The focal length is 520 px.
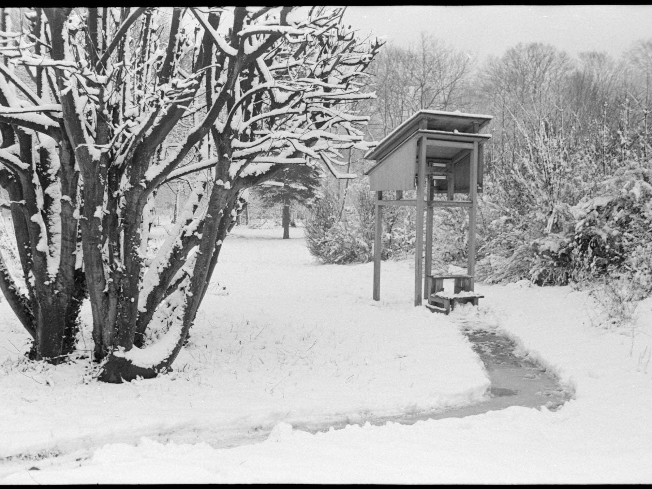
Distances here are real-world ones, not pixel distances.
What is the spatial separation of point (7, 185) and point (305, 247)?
1862 centimetres

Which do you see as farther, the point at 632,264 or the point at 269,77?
the point at 632,264

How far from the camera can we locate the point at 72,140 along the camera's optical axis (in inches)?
189

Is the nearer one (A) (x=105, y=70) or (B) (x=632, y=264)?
(A) (x=105, y=70)

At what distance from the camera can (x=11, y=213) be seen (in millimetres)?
5651

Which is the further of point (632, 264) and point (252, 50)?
point (632, 264)

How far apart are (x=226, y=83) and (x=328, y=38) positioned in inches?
72.1

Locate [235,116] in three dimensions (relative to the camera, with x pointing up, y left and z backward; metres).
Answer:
(1.45, 1.02, -5.88)

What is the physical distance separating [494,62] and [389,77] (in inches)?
151

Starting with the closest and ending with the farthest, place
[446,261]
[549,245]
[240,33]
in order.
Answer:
[240,33] → [549,245] → [446,261]

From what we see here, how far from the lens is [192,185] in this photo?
682 centimetres

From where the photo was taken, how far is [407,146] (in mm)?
8762

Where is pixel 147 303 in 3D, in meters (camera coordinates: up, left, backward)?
(-0.64, 1.94, -5.66)

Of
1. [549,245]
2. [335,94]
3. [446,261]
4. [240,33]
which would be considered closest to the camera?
[240,33]

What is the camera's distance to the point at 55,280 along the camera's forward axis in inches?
218

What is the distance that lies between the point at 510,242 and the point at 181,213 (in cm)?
840

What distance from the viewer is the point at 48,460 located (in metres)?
3.75

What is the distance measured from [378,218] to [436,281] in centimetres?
191

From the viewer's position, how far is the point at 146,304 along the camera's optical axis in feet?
18.6

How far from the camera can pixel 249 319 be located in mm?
8480

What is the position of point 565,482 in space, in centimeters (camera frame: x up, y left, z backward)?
(-138, -139, -298)

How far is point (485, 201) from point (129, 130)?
996 centimetres

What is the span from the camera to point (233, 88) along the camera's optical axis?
5.36 meters
